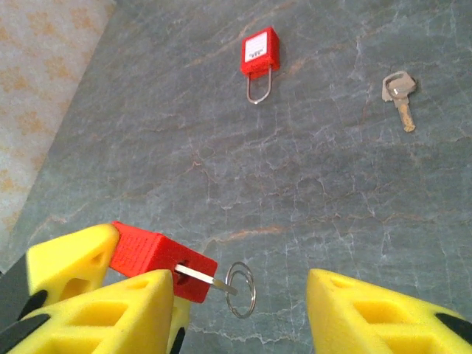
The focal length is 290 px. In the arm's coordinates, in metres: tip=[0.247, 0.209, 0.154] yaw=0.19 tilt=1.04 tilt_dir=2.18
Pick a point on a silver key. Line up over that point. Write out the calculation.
Silver key: at (399, 85)
Spot straight below the gripper: (354, 299)
Gap right in the image ≈ 0.063 m
Gap up in the image ≈ 0.152 m
Image right, in the arm's axes = (cos(yaw), sin(yaw)) = (cos(0.19), sin(0.19)) = (0.982, 0.189)
Image up, in the arm's axes = (-sin(yaw), cos(yaw)) = (-0.189, 0.982)
Move = gap right · image right + gap up · image up = 0.063 · (0.982, 0.189) + 0.152 · (-0.189, 0.982) = (0.033, 0.161) m
Goal = tip + move = (0.247, 0.209) + (0.033, 0.161) = (0.280, 0.370) m
Distance to move = √(0.033² + 0.161²) = 0.164 m
Lined up to begin with (within 0.02 m)? 0.164 ≥ 0.02, so no
